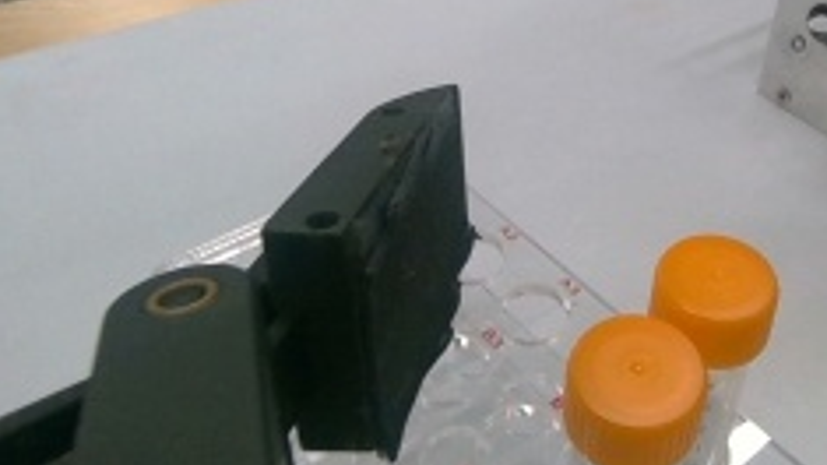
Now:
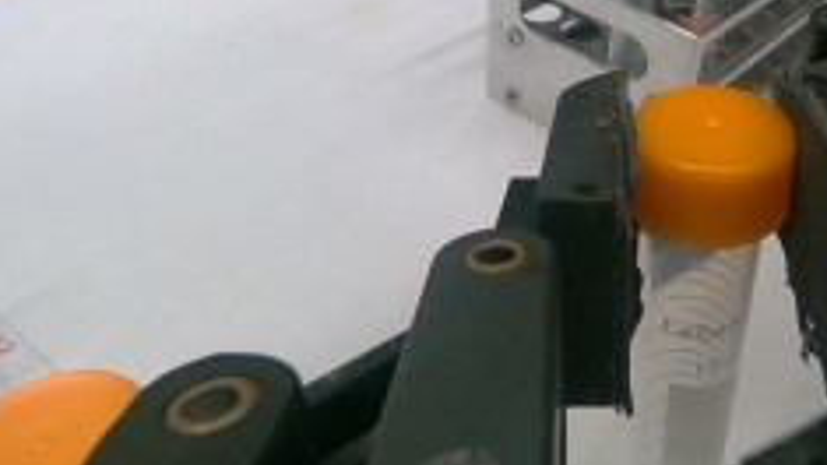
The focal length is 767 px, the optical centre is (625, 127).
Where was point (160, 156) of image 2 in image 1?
[499, 117]
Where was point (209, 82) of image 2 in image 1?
[526, 60]
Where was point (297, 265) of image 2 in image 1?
[620, 218]
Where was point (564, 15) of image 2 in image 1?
out of view
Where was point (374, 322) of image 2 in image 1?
hidden
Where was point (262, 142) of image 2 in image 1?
[576, 114]
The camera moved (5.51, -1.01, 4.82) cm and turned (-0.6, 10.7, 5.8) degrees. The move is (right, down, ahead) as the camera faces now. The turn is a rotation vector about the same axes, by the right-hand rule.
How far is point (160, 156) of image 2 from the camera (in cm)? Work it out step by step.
In image 1: (499, 117)
Lens distortion: small
Corrected for the turn = (499, 117) rotated by (0.6, -10.7, -5.8) degrees = (345, 129)
Disparity in x = 345 − 160 = 185 px
Pixels from centre = 345 − 625 = -280 px
Depth = (focal length × move right − pixels from centre × move ahead) ÷ disparity = (767 × 5.51 − (-280) × 4.82) ÷ 185 = (4226.17 − (-1349.6)) ÷ 185 = 5575.77 ÷ 185 = 30.1 cm
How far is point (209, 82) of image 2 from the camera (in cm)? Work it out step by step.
In image 1: (526, 60)
Lens distortion: small
Corrected for the turn = (526, 60) rotated by (0.6, -10.7, -5.8) degrees = (368, 67)
Disparity in x = 368 − 209 = 159 px
Pixels from centre = 368 − 625 = -257 px
Depth = (focal length × move right − pixels from centre × move ahead) ÷ disparity = (767 × 5.51 − (-257) × 4.82) ÷ 159 = (4226.17 − (-1238.74)) ÷ 159 = 5464.91 ÷ 159 = 34.4 cm
